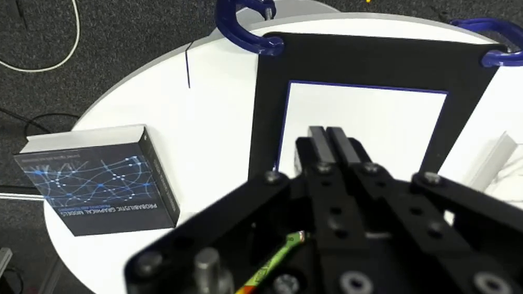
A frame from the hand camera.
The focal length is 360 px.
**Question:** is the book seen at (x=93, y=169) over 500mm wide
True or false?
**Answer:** false

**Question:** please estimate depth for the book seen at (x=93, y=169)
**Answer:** 60.0cm

